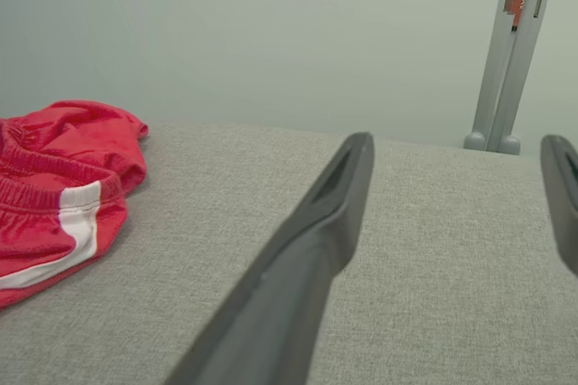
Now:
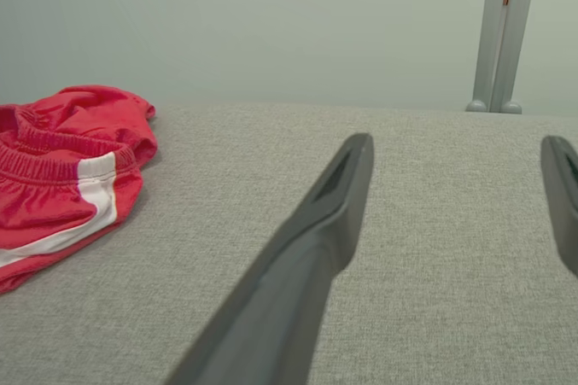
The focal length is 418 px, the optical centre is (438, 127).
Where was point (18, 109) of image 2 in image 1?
[5, 125]
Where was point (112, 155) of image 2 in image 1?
[98, 184]
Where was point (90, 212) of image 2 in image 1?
[68, 246]
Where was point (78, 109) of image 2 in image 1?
[68, 127]
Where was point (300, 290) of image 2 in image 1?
on the gripper
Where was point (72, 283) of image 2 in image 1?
[42, 323]
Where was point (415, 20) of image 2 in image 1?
[420, 48]
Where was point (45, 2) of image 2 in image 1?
[48, 2]
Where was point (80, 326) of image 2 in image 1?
[46, 374]
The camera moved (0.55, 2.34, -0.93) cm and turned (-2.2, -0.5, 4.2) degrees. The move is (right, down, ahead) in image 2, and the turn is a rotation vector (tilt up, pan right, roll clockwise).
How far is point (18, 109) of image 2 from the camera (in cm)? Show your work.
Same point in image 1: (5, 125)
Lens distortion: too large to triangulate
Depth ≈ 29.4 cm
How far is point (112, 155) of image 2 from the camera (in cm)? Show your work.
Same point in image 1: (98, 184)
Lens distortion: too large to triangulate
Depth ≈ 27.0 cm
